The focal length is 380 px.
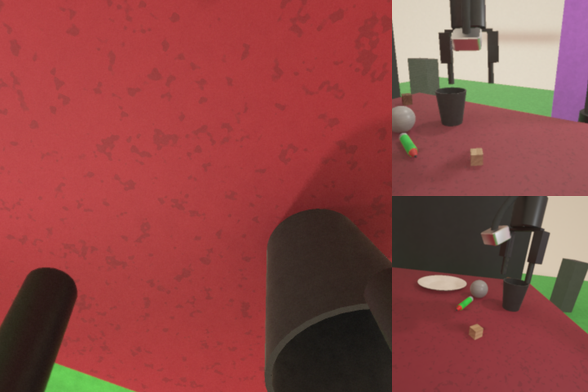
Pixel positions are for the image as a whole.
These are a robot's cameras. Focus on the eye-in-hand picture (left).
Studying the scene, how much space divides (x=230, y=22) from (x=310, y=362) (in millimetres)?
180

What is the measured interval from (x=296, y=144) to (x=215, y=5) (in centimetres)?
8.2

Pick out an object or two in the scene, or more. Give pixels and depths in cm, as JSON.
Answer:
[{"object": "cup", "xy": [336, 350], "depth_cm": 21.2}]

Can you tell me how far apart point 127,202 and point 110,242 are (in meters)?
0.033

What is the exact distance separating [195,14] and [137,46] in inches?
1.25

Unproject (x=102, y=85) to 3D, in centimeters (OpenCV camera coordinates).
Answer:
(-4.9, -5.7, 20.0)

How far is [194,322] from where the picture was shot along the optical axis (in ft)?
0.912

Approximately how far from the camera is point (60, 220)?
0.788 feet

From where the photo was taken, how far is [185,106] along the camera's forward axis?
203 mm

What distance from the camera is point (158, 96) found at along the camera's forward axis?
201 millimetres

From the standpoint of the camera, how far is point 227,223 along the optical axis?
0.777ft

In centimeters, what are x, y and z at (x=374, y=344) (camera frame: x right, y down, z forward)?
(9.6, 8.0, 20.5)

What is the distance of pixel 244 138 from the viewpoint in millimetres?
211

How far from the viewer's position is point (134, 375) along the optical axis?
309mm
